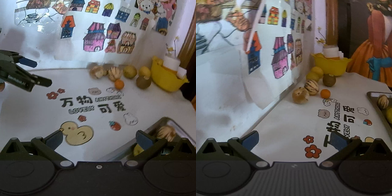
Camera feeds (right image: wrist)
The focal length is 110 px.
Compared with the yellow bowl at column 331, row 65, is the point at column 246, row 100 farther from the camera? (Y/N)
N

camera to the striped melon at column 382, row 101 distance pls
0.288 metres

Report the depth value at the point at column 307, row 133.
0.228 metres

Distance of the point at column 320, row 67 from the lens?
0.539 metres

Find the real distance, not the image one, between the striped melon at column 382, row 101 and the yellow bowl at column 331, row 65.
0.290 metres

The point at column 352, row 74 vs the point at column 254, row 86: how much deeper into the scene is the first?
0.399 metres

The point at column 219, row 117: more than 0.11 metres from the lens or not? (Y/N)
Y

Let me know the depth of the point at column 365, row 80.
0.532 metres

